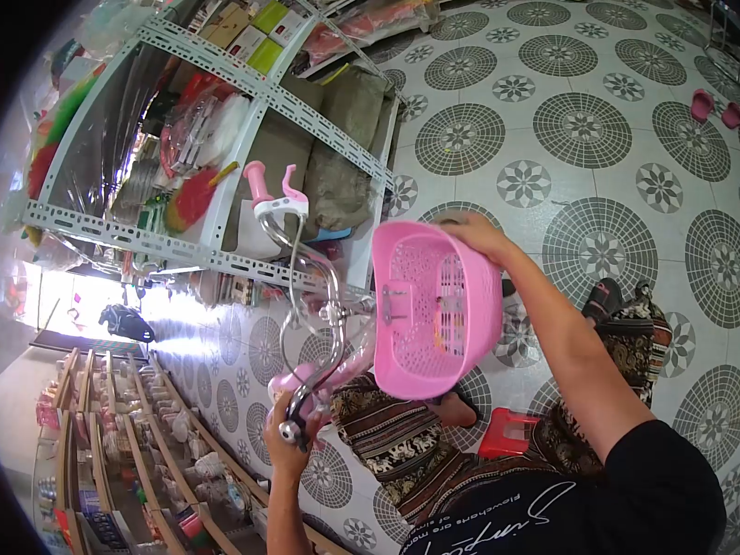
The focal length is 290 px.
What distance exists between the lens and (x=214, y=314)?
80.77 inches

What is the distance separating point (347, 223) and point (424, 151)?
1.560 feet

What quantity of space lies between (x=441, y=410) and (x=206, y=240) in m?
0.769

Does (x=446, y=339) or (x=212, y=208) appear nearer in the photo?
(x=446, y=339)

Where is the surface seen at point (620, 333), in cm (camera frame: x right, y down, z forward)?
(33.2, 7.0, 26.4)

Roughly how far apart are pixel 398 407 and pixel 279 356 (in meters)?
1.065

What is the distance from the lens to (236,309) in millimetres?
1781

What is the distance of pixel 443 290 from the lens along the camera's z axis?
0.517 metres

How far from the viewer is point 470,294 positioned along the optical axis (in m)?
0.317

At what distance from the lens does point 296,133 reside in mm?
906

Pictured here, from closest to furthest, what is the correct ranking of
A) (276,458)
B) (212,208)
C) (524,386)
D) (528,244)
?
(276,458) < (212,208) < (524,386) < (528,244)

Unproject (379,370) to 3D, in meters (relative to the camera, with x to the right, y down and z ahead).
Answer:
(0.014, 0.149, 0.442)

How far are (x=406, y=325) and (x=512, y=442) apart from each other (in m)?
0.381

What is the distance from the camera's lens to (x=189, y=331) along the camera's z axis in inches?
95.25

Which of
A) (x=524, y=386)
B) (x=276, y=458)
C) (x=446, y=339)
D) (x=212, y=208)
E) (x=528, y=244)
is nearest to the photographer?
(x=276, y=458)

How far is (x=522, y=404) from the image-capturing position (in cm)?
67.9

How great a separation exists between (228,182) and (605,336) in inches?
31.11

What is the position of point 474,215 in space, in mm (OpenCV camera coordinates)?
(172, -105, 445)

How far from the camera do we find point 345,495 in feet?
3.200

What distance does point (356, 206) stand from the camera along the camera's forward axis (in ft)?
3.322

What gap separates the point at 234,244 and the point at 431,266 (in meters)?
0.580

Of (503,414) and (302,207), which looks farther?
(503,414)
